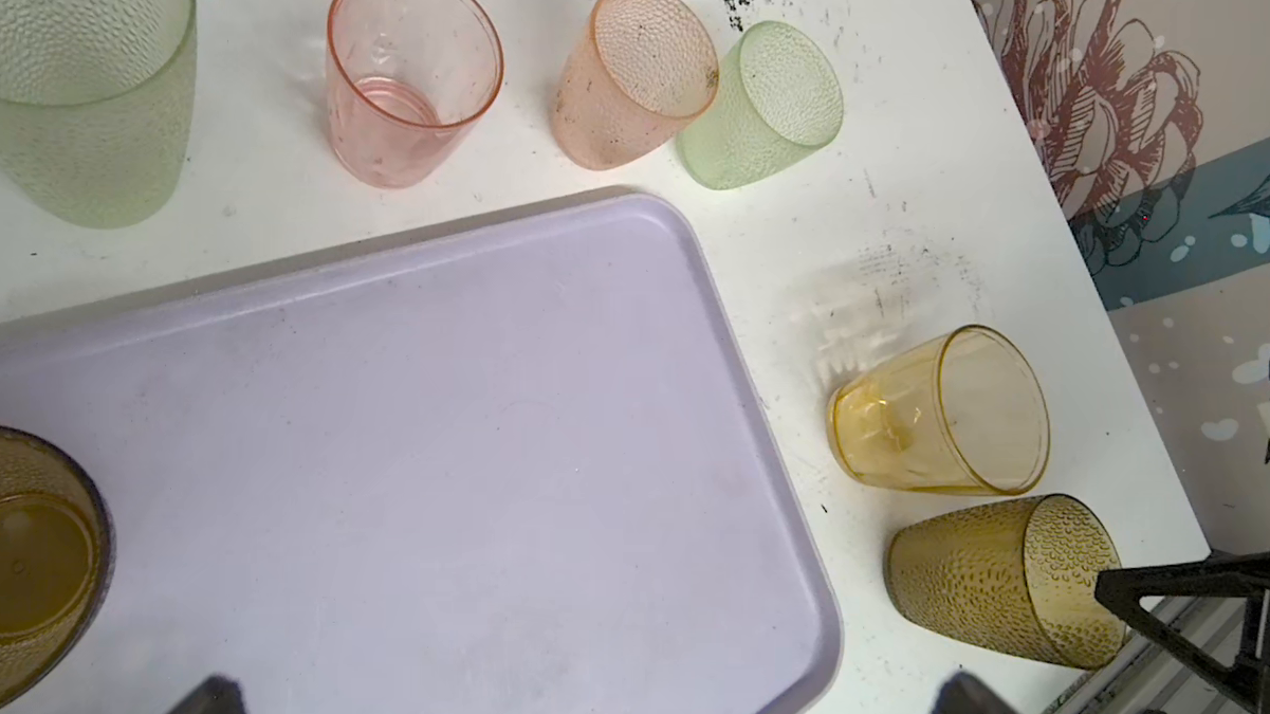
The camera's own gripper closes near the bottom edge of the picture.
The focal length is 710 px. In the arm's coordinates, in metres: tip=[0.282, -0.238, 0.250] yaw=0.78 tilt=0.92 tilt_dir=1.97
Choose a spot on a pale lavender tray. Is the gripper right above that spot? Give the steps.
Pale lavender tray: pixel (430, 460)
Where the gripper would land: (333, 629)
Error right in the image ≈ 0.035 m
Error up in the image ≈ 0.067 m
Image right, in the arm's axes = (cos(yaw), sin(yaw)) = (cos(0.78), sin(0.78)) = (0.711, 0.703)
Image up, in the arm's axes = (-sin(yaw), cos(yaw)) = (-0.703, 0.711)
Move = error right · image right + error up · image up = 0.035 · (0.711, 0.703) + 0.067 · (-0.703, 0.711) = (-0.022, 0.072) m
Goal = tip + move = (0.282, -0.238) + (-0.022, 0.072) = (0.260, -0.166) m
Length of the move = √((-0.022)² + 0.072²) = 0.075 m
Lined up (within 0.02 m)? 0.075 ≥ 0.02, so no
